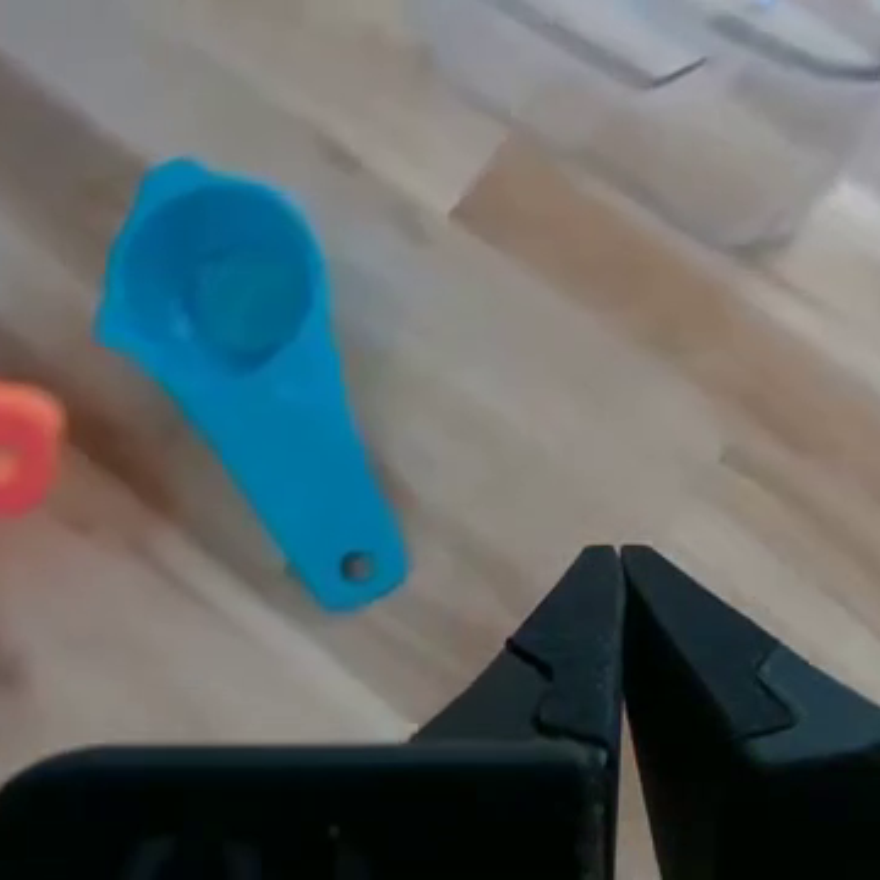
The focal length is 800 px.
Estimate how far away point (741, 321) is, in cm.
25.4
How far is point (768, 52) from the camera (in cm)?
27.4
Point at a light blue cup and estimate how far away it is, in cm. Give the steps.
Location: (211, 316)
Endpoints: (137, 202), (388, 502)
Span in pixels = √((388 - 137)² + (502 - 202)²) = 391 px
Physical span ≈ 11.3 cm
Depth = focal length × physical span / span in pixels = 800 × 11.3 / 391 = 23.1 cm
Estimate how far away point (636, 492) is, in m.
0.244
